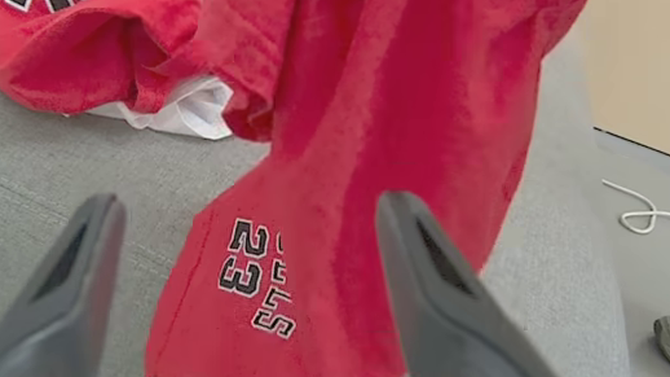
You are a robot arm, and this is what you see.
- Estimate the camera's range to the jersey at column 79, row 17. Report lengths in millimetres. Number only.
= 329
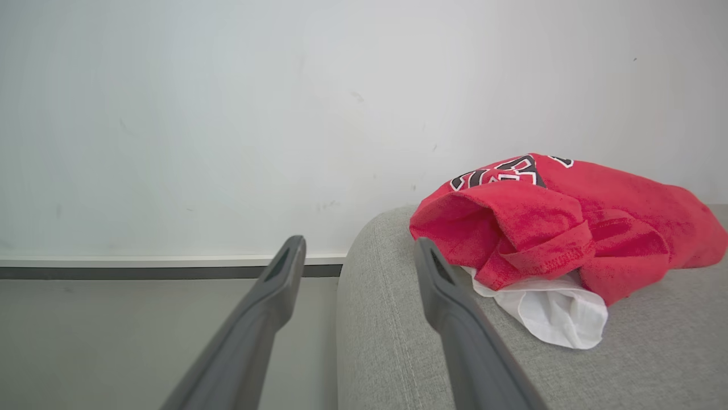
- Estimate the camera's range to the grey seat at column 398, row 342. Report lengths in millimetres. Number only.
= 214
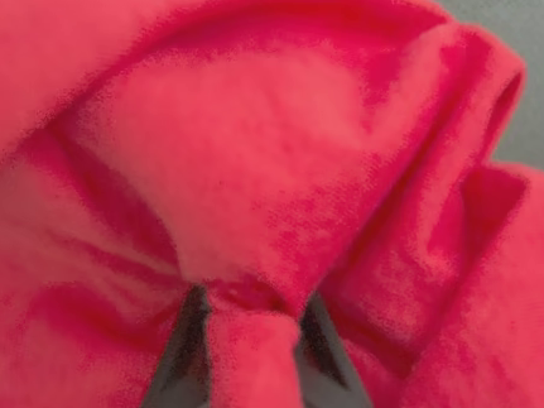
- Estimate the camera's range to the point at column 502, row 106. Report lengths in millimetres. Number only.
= 111
